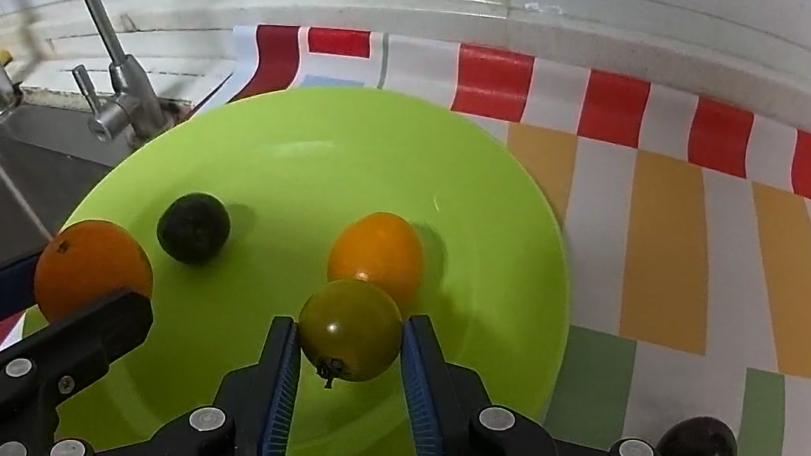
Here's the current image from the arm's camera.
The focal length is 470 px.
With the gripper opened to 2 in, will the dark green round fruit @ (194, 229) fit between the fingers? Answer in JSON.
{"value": true}
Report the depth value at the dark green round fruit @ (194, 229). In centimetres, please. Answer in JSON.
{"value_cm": 18.1}
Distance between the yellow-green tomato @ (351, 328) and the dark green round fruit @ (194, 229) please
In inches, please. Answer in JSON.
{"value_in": 3.7}
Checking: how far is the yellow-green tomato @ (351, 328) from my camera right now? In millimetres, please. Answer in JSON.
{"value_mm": 113}
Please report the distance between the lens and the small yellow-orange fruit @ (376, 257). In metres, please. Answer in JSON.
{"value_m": 0.150}
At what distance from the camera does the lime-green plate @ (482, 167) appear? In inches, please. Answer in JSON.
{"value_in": 7.5}
